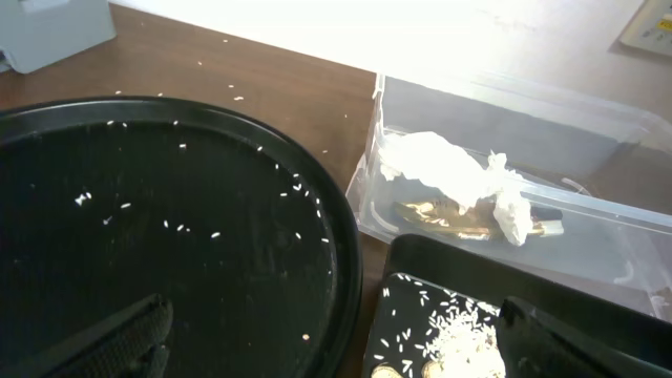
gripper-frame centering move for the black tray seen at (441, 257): right 86mm, down 92mm
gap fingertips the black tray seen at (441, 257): 198mm
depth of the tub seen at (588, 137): 402mm
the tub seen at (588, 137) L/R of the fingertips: right
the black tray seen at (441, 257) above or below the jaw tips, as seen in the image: above
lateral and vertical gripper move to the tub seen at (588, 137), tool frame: right 302mm, down 40mm
